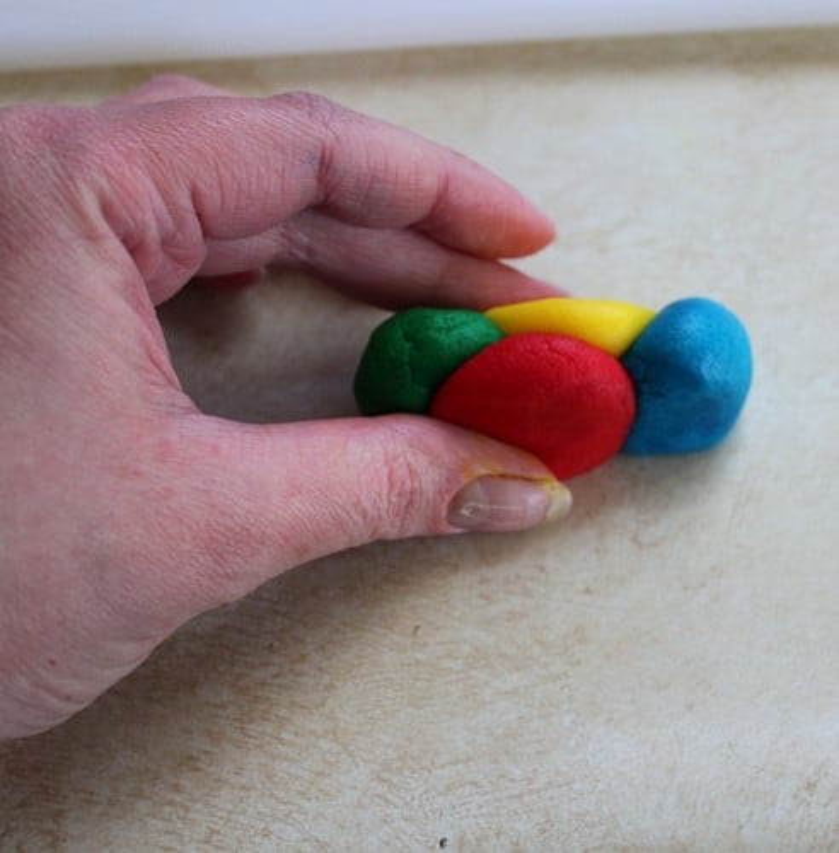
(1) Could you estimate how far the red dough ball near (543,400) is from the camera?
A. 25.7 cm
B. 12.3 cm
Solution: A. 25.7 cm
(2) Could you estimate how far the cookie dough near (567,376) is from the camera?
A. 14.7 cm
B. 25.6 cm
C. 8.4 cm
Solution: B. 25.6 cm
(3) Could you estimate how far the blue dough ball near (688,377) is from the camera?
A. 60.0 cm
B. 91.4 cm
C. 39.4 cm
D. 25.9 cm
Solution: D. 25.9 cm
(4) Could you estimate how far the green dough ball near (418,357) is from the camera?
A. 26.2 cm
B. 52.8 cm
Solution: A. 26.2 cm
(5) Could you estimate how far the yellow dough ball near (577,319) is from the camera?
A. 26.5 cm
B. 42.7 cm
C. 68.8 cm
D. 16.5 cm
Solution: A. 26.5 cm
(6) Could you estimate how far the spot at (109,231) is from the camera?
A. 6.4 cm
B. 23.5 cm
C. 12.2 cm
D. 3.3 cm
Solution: B. 23.5 cm
